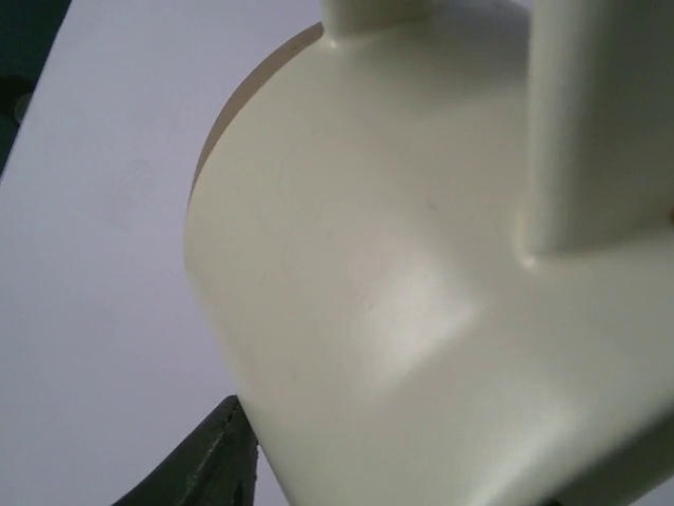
depth of the spot at pixel (178,82) = 562 mm
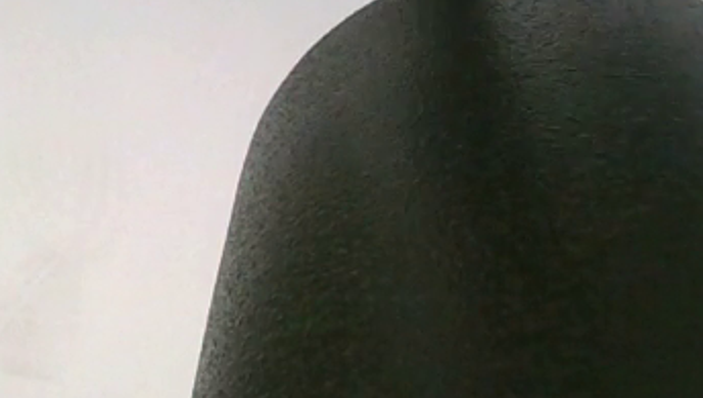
depth of the spot at pixel (41,52) = 634 mm
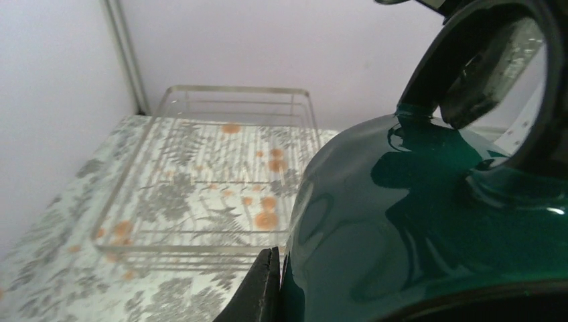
depth of the spot at pixel (96,184) = 553 mm
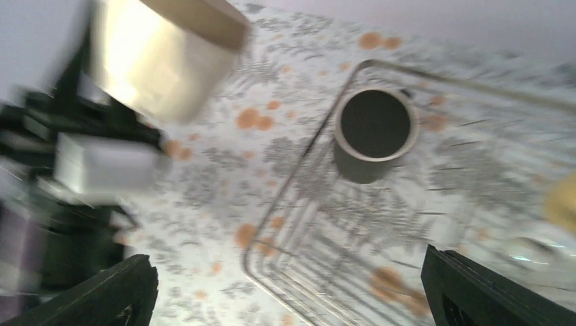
depth of the spot at pixel (286,59) = 579 mm
